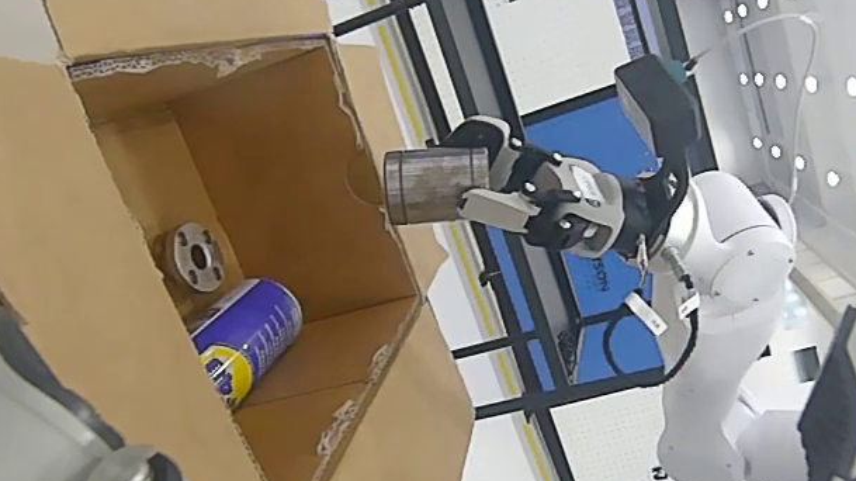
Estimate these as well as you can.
The width of the cylinder near [422, 183] is 0.07 metres.
From the cylinder near [422, 183] to the can near [248, 334] it is 0.17 metres.
